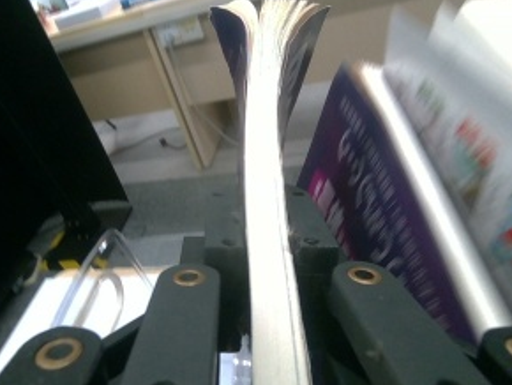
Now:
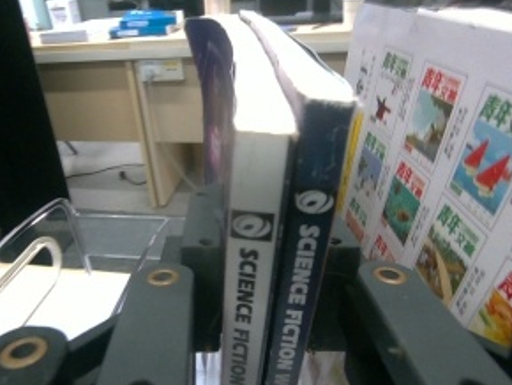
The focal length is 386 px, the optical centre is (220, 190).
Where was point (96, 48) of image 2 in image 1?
[111, 23]
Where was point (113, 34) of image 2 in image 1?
[125, 3]
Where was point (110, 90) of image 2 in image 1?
[134, 63]
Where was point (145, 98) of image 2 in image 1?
[169, 63]
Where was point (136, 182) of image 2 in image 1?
[178, 147]
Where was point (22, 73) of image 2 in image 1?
[47, 67]
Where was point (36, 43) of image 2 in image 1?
[52, 30]
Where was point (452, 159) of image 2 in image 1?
[496, 225]
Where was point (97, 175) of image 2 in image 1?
[139, 147]
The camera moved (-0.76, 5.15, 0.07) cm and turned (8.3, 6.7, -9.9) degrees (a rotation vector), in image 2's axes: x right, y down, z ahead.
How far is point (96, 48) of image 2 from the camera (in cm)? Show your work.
Match in image 1: (111, 23)
Lens distortion: small
With the camera's turn undone = (111, 23) rotated by (-8.3, -6.7, 9.9) degrees = (94, 62)
Parallax in y = 62 - 48 = 14 px
Pixels from centre = 62 - 190 = -128 px
Depth = (focal length · move down - pixels from centre · move ahead) / parallax = (386 · 5.15 - (-128) · 0.07) / 14 = (1987.9 - (-8.96)) / 14 = 1996.86 / 14 = 142.6 cm
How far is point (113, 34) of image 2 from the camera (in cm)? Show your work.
Match in image 1: (125, 3)
Lens distortion: small
With the camera's turn undone = (125, 3) rotated by (-8.3, -6.7, 9.9) degrees = (111, 47)
Parallax in y = 47 - 34 = 13 px
Pixels from centre = 47 - 190 = -143 px
Depth = (focal length · move down - pixels from centre · move ahead) / parallax = (386 · 5.15 - (-143) · 0.07) / 13 = (1987.9 - (-10.01)) / 13 = 1997.91 / 13 = 153.7 cm
